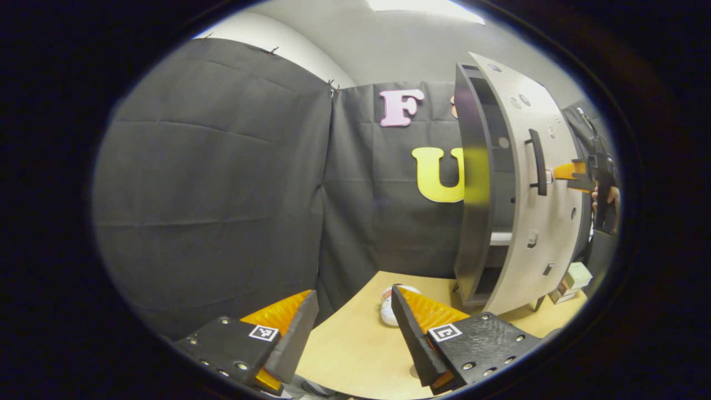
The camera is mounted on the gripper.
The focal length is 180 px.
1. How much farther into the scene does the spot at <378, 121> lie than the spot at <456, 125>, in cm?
Roughly 16.0 cm
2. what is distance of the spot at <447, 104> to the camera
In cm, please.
Roughly 78.8 cm
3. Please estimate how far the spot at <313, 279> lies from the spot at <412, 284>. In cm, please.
Roughly 53.5 cm
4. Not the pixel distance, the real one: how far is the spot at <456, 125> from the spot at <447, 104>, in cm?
Roughly 18.1 cm
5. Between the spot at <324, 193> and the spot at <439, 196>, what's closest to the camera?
The spot at <439, 196>
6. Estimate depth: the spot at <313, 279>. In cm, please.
Roughly 89.0 cm
